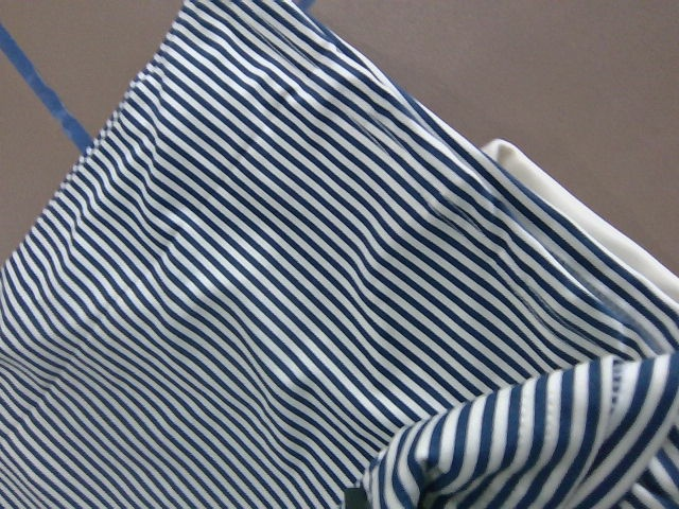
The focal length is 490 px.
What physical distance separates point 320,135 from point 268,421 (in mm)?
141

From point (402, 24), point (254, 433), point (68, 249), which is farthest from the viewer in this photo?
point (68, 249)

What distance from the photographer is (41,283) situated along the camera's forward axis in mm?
274

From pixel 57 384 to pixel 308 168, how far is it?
19.3cm

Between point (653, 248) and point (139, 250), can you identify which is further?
point (139, 250)

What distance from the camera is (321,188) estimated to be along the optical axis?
23.0 centimetres

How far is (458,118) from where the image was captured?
213 mm

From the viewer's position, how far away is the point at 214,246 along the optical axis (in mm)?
247

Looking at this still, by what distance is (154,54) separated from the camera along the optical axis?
258mm

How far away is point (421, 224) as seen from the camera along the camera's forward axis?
0.713 ft

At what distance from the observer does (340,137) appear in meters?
0.23

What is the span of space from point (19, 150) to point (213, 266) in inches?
5.69

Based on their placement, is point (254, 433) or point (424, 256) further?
point (254, 433)

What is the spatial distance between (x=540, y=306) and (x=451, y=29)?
125 mm

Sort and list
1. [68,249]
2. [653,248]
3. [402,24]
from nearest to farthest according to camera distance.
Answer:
[653,248] < [402,24] < [68,249]

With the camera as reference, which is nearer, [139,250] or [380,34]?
[380,34]

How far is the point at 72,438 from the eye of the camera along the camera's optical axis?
278 millimetres

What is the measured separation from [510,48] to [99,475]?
30.3 cm

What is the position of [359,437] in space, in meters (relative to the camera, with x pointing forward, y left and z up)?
(0.227, -0.008, -0.086)

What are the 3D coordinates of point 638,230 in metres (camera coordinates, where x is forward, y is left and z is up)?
(0.193, -0.117, 0.009)

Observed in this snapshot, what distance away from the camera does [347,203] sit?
8.98 inches

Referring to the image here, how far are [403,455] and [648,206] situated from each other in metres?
0.14

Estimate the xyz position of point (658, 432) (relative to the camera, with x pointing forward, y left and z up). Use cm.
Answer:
(17.3, -11.2, -6.3)
